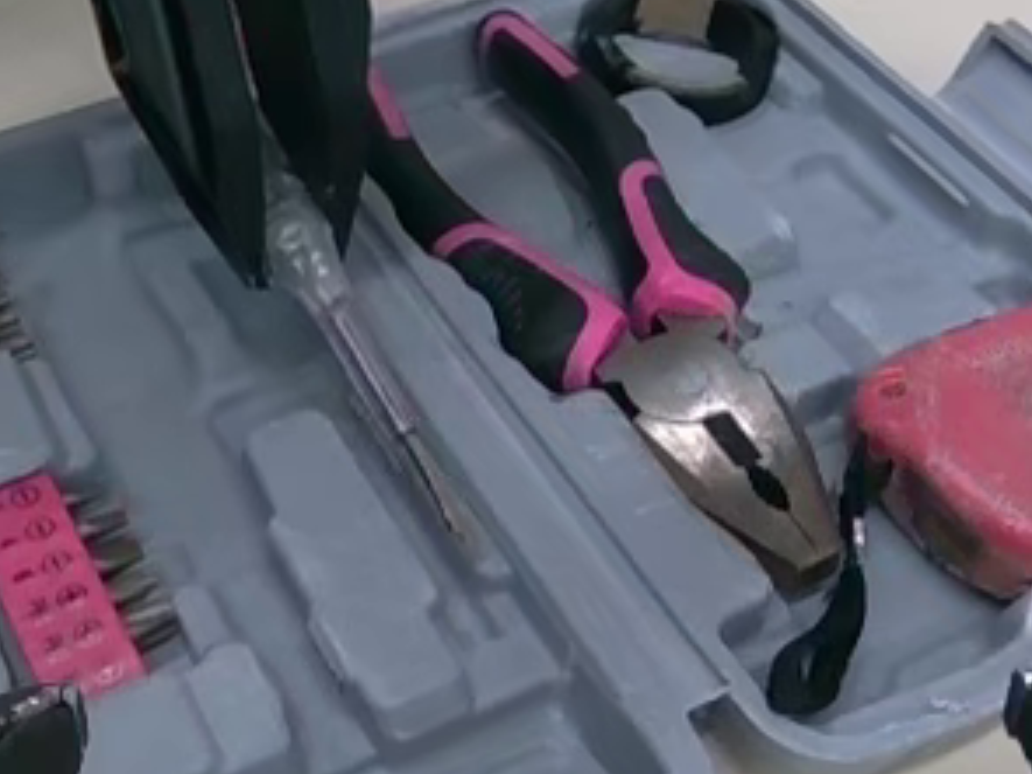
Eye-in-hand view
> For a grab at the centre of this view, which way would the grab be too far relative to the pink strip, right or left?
Right.
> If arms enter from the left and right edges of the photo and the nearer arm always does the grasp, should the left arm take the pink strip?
Yes.
